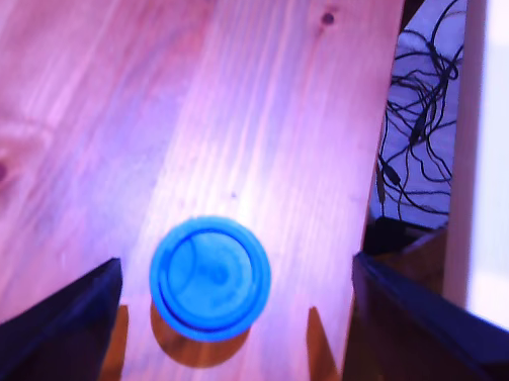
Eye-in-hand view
**Edge to edge, how wide is the single blue coffee capsule?**
around 3.6 centimeters

**Is the single blue coffee capsule farther from the camera than the pine counter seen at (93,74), or is it the other way around?**
the pine counter

**How much distance lies between the pine counter and the single blue coffee capsule seen at (210,276), point to point?**
around 10.9 centimeters

